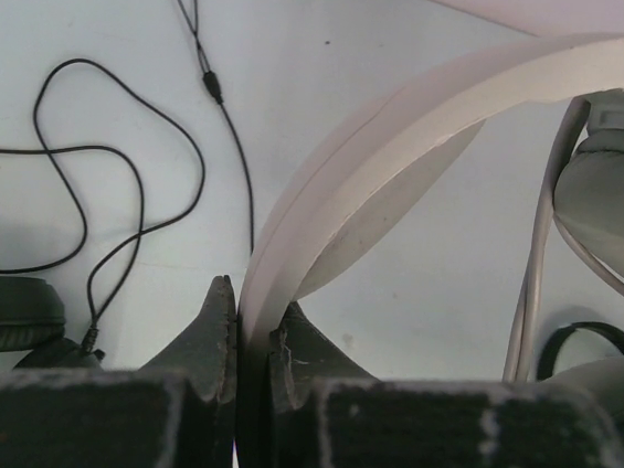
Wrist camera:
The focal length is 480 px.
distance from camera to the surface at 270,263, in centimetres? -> 10.0 cm
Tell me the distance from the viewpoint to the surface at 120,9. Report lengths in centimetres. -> 47.5 cm
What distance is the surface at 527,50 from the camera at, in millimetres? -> 99 mm
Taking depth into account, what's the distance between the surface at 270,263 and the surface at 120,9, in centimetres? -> 48.5 cm
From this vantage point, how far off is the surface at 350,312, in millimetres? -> 487 mm
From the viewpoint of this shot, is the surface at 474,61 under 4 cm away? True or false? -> false
